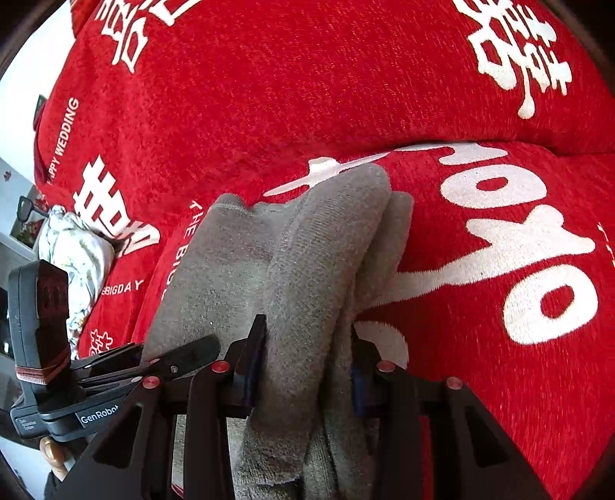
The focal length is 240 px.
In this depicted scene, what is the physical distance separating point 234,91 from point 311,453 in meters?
0.318

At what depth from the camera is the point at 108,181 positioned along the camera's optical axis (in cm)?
39.5

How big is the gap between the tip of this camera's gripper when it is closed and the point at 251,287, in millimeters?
49

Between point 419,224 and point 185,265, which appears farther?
point 419,224

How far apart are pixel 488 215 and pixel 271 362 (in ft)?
0.718

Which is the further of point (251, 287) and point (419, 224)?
point (419, 224)

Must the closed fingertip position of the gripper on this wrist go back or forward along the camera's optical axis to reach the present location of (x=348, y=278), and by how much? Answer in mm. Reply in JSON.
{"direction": "back", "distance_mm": 24}

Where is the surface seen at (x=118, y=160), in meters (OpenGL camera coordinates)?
(-0.386, 0.215, -0.350)

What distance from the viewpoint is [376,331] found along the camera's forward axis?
168 millimetres

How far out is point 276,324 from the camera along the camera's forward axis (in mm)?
105

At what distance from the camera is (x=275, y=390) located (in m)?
0.087

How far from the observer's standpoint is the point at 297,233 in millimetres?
132

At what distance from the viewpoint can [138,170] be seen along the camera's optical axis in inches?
12.99

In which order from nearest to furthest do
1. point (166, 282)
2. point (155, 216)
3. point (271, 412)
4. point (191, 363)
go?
point (271, 412)
point (191, 363)
point (166, 282)
point (155, 216)

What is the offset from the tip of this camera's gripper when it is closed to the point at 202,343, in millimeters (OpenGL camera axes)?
(-67, -17, -12)

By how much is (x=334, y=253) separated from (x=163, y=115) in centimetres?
32.1

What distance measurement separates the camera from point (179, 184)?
0.341 metres

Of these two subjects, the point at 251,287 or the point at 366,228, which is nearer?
the point at 366,228

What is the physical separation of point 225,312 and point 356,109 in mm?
226

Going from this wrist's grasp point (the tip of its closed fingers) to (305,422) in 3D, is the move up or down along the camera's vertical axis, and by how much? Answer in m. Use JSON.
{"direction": "down", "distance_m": 0.029}

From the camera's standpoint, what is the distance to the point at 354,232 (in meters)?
0.112

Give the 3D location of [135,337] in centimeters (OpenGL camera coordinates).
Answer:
(-29.8, -13.5, -33.2)

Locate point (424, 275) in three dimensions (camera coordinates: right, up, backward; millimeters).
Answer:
(99, -11, -172)

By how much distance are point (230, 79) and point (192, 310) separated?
247 millimetres

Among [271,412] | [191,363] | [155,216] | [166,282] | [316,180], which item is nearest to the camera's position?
[271,412]

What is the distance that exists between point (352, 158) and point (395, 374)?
0.933 ft

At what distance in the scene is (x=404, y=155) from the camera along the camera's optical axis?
25.6cm
